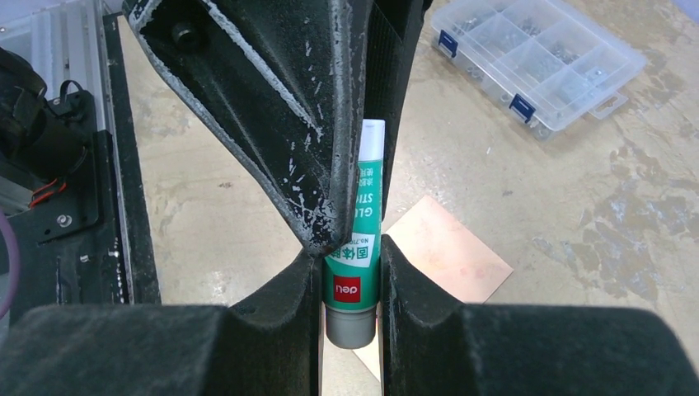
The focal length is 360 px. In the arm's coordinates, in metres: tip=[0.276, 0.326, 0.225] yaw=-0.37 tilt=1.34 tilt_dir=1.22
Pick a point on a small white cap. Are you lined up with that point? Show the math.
Small white cap: at (350, 326)
Where the gripper would land, going straight down: (351, 266)
Error right in the image: about 0.001 m
Error up in the image: about -0.028 m
Image right, in the arm's axes = (cos(yaw), sin(yaw)) = (cos(-0.37), sin(-0.37)) = (0.932, -0.362)
Image up, in the arm's axes = (-sin(yaw), cos(yaw)) = (0.362, 0.932)
Move = error right * image right + error up * image up = 0.001 * (0.932, -0.362) + (-0.028) * (0.362, 0.932) = (-0.009, -0.026) m
New position = tip + move = (0.276, 0.326) + (-0.009, -0.026) = (0.267, 0.300) m
Distance to move = sqrt((-0.009)^2 + (-0.026)^2) = 0.028 m
Lined up (within 0.02 m)? 0.028 >= 0.02, so no
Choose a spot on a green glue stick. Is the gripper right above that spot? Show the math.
Green glue stick: at (350, 271)
Where the gripper would land, going straight down: (351, 266)
Error right in the image: about 0.002 m
Error up in the image: about -0.014 m
Image right, in the arm's axes = (cos(yaw), sin(yaw)) = (cos(-0.37), sin(-0.37)) = (0.932, -0.362)
Image up, in the arm's axes = (-sin(yaw), cos(yaw)) = (0.362, 0.932)
Move = error right * image right + error up * image up = 0.002 * (0.932, -0.362) + (-0.014) * (0.362, 0.932) = (-0.003, -0.014) m
New position = tip + move = (0.276, 0.326) + (-0.003, -0.014) = (0.273, 0.312) m
Distance to move = sqrt((-0.003)^2 + (-0.014)^2) = 0.014 m
Lined up (within 0.02 m)? 0.014 < 0.02, so yes
